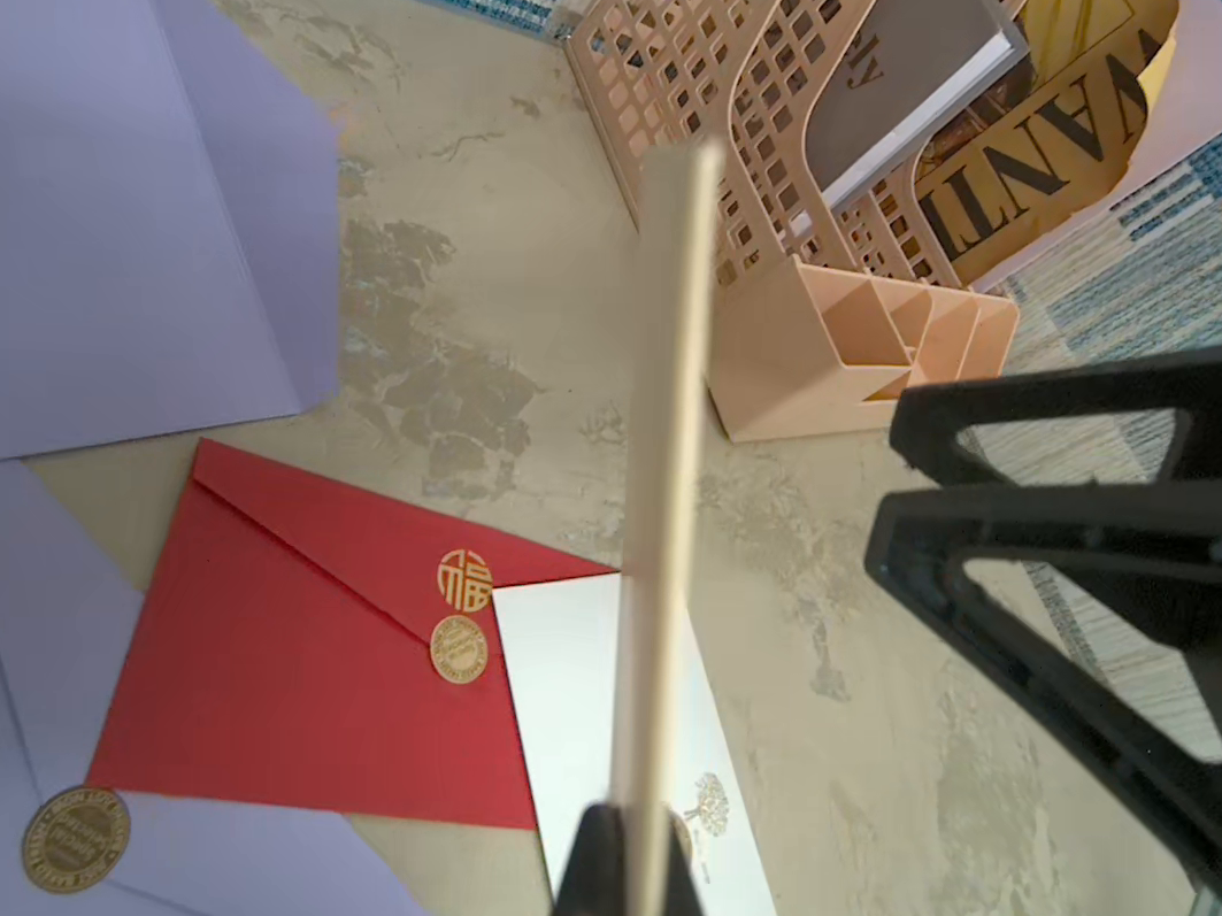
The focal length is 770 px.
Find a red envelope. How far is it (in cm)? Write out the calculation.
Pixel: (284, 699)
Endpoints: (143, 609), (516, 724)
Span in pixels = √((516 − 143)² + (724 − 609)²) = 390 px
Actual span ≈ 13.5 cm
Distance = focal length × actual span / span in pixels = 770 × 13.5 / 390 = 26.7 cm
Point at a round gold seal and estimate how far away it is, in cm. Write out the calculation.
Pixel: (77, 833)
Endpoints: (36, 813), (114, 865)
Span in pixels = √((114 − 36)² + (865 − 813)²) = 94 px
Actual span ≈ 2.5 cm
Distance = focal length × actual span / span in pixels = 770 × 2.5 / 94 = 20.5 cm
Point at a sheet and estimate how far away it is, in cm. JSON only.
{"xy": [560, 617], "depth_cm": 34.1}
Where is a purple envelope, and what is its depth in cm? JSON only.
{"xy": [100, 153], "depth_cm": 30.9}
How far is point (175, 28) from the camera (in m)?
0.360
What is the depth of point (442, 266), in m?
0.397
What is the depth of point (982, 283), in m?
0.612
